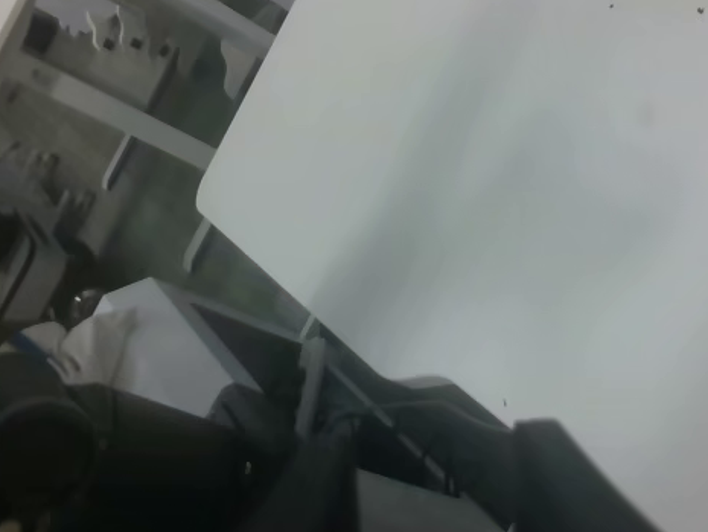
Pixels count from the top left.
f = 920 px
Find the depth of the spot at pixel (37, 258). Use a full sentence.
Measured from the camera, the spot at pixel (37, 258) is 3051 mm away.

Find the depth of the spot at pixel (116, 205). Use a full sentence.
Measured from the camera, the spot at pixel (116, 205) is 3418 mm away.

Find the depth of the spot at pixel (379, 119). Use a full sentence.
Measured from the camera, the spot at pixel (379, 119) is 673 mm away.

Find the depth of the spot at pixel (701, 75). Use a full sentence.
Measured from the camera, the spot at pixel (701, 75) is 450 mm away.

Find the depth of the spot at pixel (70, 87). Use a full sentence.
Measured from the camera, the spot at pixel (70, 87) is 2445 mm away.

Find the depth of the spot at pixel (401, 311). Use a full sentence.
Measured from the camera, the spot at pixel (401, 311) is 575 mm away.

